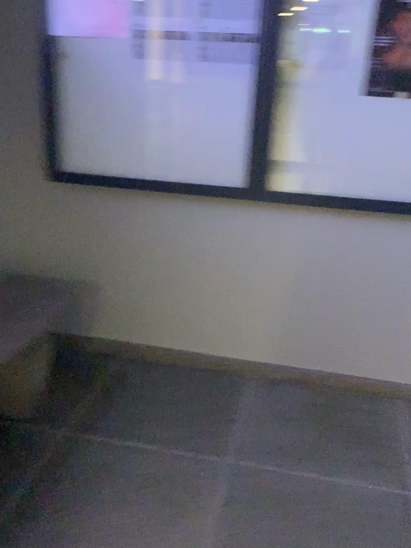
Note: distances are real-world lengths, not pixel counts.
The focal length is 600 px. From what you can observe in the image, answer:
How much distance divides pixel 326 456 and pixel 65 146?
174 cm

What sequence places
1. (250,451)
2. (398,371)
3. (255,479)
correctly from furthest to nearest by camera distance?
(398,371), (250,451), (255,479)

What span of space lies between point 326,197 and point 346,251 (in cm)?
26

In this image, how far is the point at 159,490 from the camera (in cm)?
213

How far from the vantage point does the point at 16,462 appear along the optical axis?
2.23 meters

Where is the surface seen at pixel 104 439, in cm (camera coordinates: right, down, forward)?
(-40, 66, 239)

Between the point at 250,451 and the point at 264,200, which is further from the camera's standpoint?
the point at 264,200

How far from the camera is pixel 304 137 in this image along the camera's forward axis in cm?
251

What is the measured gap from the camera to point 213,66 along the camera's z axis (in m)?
2.48

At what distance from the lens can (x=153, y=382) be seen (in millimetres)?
2820

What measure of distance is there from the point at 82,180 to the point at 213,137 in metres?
0.64

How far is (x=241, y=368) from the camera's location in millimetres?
2913

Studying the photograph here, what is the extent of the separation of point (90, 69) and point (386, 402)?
198 centimetres

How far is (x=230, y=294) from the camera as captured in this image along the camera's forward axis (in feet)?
9.24

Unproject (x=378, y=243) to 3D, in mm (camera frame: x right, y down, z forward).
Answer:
(744, -132, 2604)

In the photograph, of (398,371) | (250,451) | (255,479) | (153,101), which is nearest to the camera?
(255,479)

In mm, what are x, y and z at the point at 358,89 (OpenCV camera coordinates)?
(608, -734, 2403)

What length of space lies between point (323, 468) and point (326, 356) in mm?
647

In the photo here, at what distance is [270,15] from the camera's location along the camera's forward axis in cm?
237

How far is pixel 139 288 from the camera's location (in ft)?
9.50

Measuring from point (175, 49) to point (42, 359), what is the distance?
1521 mm

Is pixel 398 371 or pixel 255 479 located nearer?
pixel 255 479
